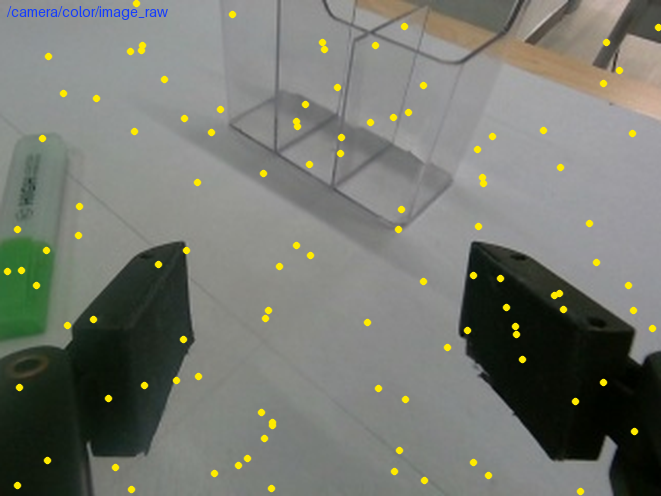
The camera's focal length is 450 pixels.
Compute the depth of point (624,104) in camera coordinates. 36.8 cm
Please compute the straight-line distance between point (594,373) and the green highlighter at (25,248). 19.4 cm
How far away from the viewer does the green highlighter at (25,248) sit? 17.2 cm
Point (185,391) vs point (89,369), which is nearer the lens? Point (89,369)
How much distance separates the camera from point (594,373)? 7.3 cm
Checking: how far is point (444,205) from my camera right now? 24.0 cm
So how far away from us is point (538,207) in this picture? 24.7 cm
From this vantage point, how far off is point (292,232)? 21.6 cm
